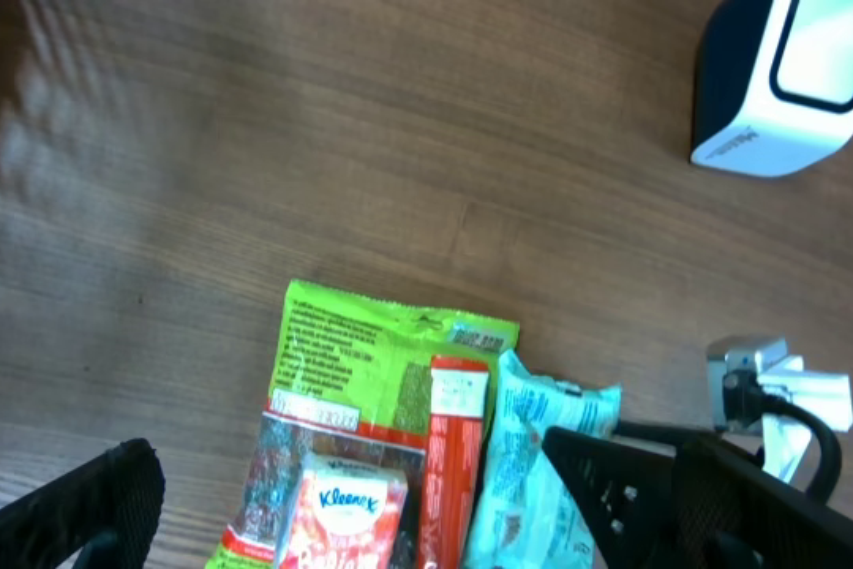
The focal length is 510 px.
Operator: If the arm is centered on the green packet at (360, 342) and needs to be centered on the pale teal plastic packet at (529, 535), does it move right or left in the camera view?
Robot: Right
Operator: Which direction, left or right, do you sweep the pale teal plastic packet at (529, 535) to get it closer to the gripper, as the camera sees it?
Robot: Left
